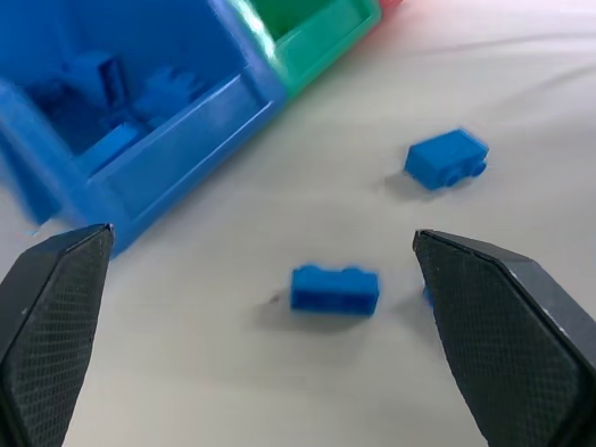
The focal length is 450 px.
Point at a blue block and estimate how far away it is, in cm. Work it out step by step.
Pixel: (449, 158)
Opposite edges: (410, 173), (486, 146)
Apparent size = √((486 - 410)² + (173 - 146)²) = 81 px
Real size ≈ 3.7 cm
Distance = focal length · real size / apparent size = 450 · 3.7 / 81 = 20.6 cm
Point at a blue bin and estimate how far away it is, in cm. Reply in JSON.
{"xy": [94, 84], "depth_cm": 26.8}
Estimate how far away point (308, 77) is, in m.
0.24
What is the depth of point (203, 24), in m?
0.22
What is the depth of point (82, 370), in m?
0.08
